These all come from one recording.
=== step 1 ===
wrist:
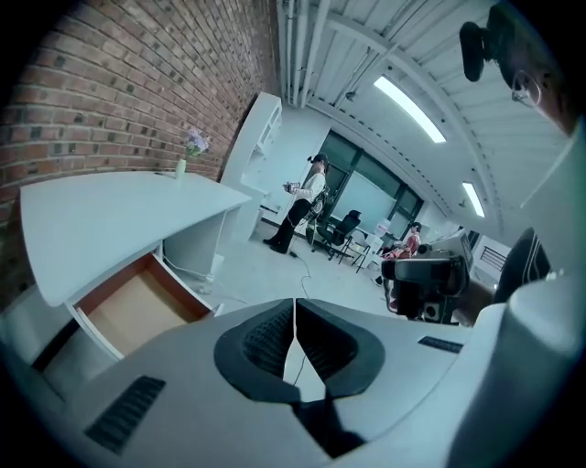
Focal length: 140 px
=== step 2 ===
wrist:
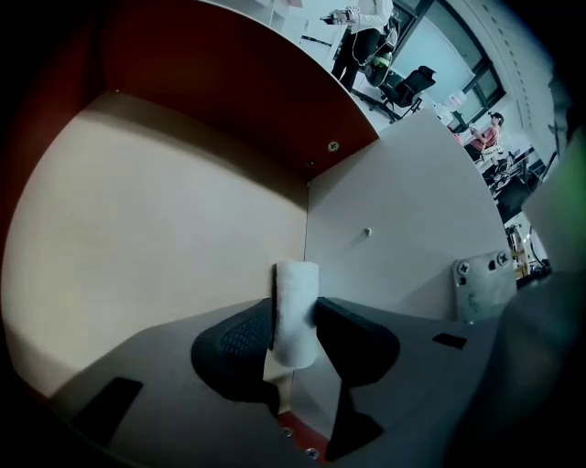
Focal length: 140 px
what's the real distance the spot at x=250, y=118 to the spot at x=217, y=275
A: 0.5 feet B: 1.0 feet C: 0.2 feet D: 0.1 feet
A
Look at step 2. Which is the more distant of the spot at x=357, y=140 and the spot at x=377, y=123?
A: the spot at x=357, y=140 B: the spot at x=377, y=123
B
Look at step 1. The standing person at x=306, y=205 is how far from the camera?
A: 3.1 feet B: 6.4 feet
B
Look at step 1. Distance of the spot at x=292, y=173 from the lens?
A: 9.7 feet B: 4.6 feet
A
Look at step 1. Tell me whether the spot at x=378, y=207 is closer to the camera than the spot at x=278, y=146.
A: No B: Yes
A
